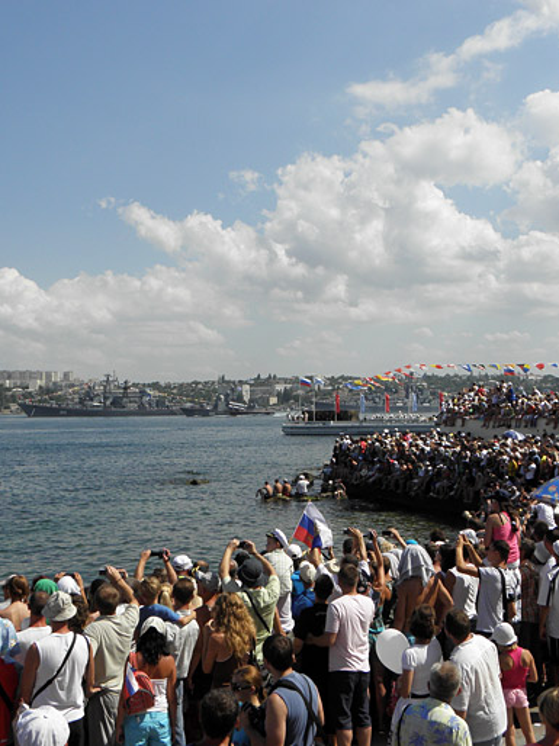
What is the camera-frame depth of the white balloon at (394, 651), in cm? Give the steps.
Edge pixels: (393, 628), (393, 673)
Actual span parallel to the image plane ≈ 31.5 cm
Span in pixels = 673 − 628 = 45 px
Focal length ≈ 730 px
Distance from the camera = focal length × actual span / span in pixels = 730 × 31.5 / 45 = 511.0 cm
